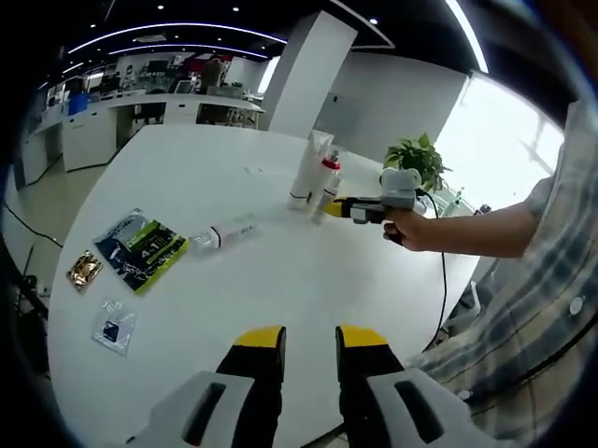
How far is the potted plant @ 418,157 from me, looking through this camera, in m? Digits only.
0.880
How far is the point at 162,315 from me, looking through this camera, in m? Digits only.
0.171
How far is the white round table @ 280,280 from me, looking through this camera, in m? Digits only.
0.286
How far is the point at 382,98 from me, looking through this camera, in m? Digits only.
2.263
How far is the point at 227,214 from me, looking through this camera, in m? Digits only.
0.351
